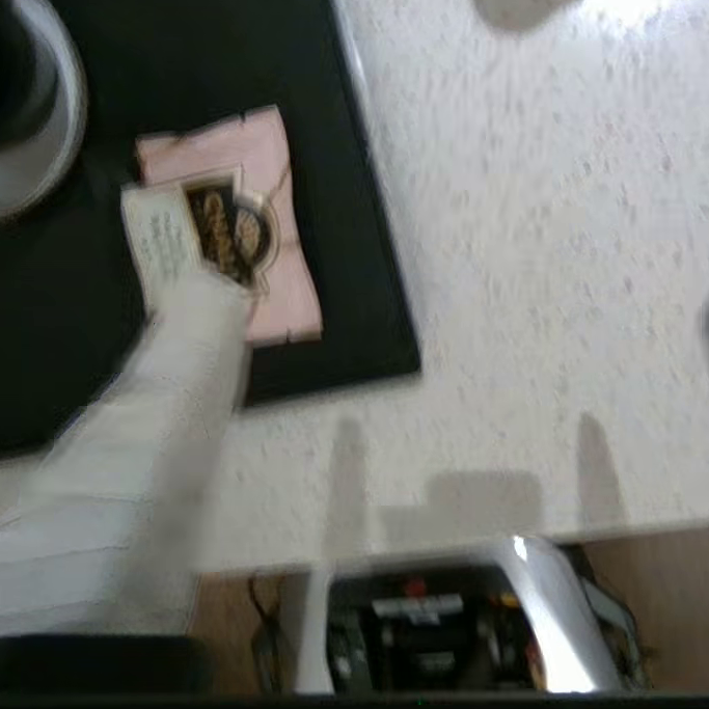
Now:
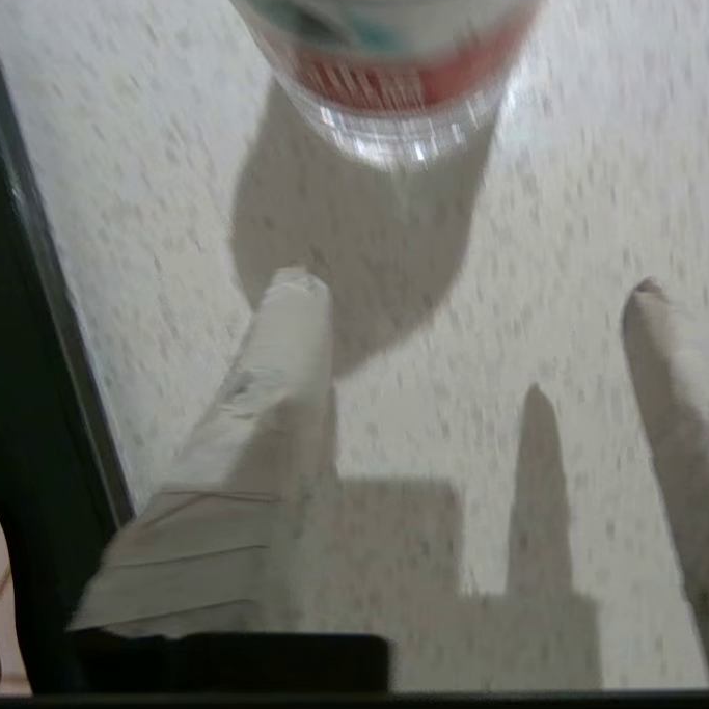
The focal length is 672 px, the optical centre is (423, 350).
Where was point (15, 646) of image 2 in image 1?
[291, 217]
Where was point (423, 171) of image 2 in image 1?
out of view
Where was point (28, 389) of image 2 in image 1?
[304, 32]
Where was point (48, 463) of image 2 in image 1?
[316, 88]
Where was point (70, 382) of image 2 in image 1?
[335, 21]
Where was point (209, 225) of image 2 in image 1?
out of view
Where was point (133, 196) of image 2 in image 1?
out of view
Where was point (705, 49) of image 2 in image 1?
out of view
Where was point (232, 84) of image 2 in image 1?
out of view
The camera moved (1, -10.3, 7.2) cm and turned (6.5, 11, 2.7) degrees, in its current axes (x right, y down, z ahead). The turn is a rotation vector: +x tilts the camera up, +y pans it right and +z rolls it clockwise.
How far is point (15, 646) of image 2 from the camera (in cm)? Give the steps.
Match in image 1: (291, 217)
Lens distortion: small
With the camera's turn undone = (291, 217) rotated by (-6.5, -11, -2.7) degrees = (148, 299)
Shift in y = 299 - 646 = -347 px
Pixels from centre = 299 - 350 = -51 px
Depth = (focal length × move down - pixels from centre × move ahead) / shift = (672 × (-10.3) - (-51) × 7.2) / (-347) = (-6921.6 - (-367.2)) / (-347) = -6554.4 / (-347) = 18.9 cm
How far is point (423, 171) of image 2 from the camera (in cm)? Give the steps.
Match in image 1: out of view, so can't triangulate
Depth ≈ 18.7 cm
